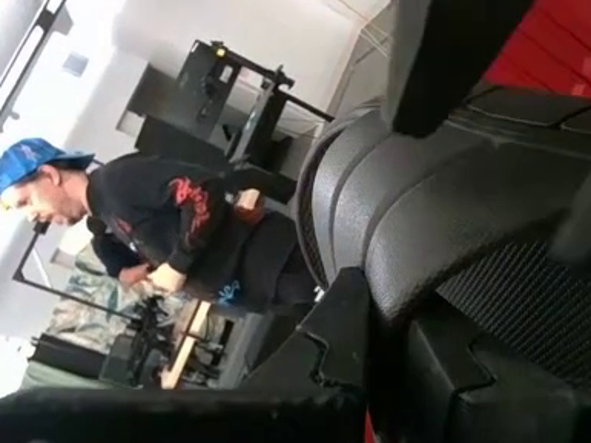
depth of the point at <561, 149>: 9.9 centimeters
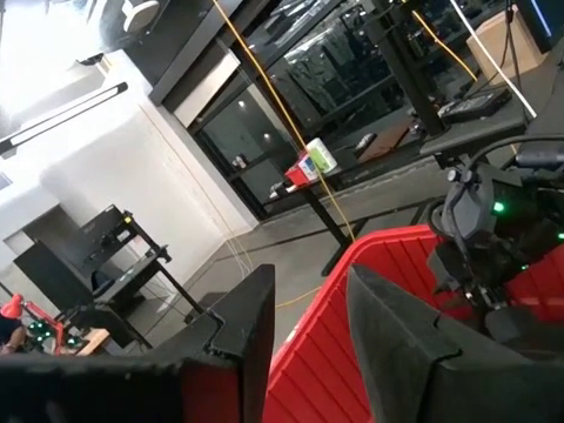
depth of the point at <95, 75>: 424.0 centimeters
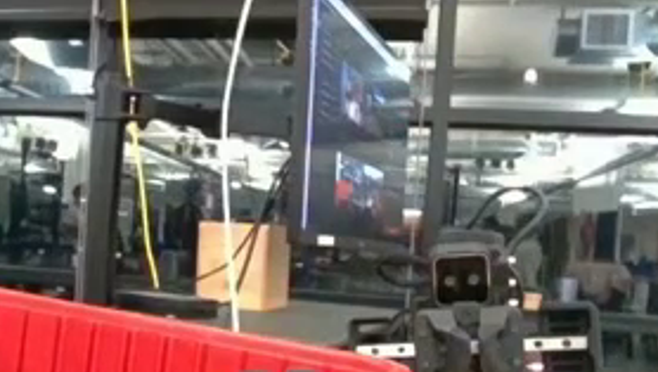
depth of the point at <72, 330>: 61.8 centimeters
